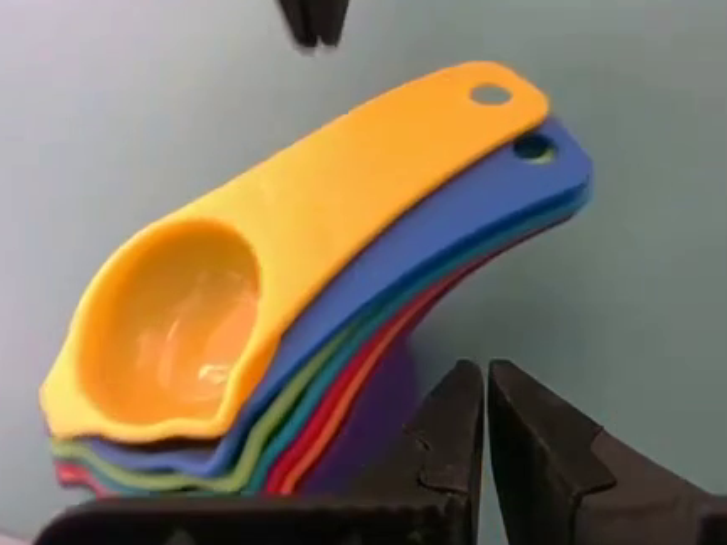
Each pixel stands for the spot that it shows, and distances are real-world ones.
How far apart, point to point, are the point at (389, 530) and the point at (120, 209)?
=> Roughly 24.2 cm.
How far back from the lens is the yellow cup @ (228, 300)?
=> It's 13.2 cm away.
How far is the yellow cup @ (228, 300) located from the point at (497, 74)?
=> roughly 8.3 cm
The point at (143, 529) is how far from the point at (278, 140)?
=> Best guess: 20.7 cm.
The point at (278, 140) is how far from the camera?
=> The camera is 23.1 cm from the point at (278, 140).
